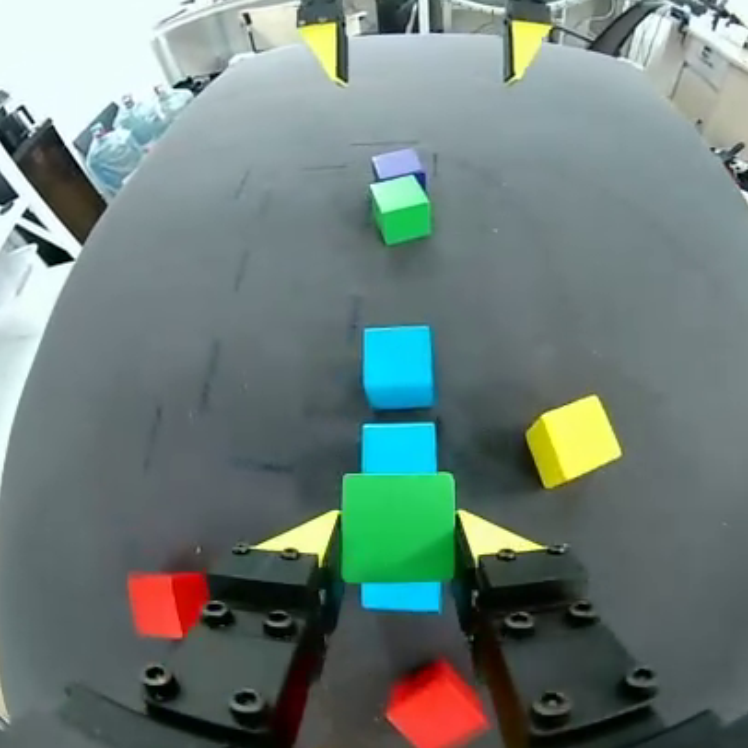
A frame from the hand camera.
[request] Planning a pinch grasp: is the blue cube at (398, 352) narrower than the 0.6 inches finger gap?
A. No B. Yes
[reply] A.
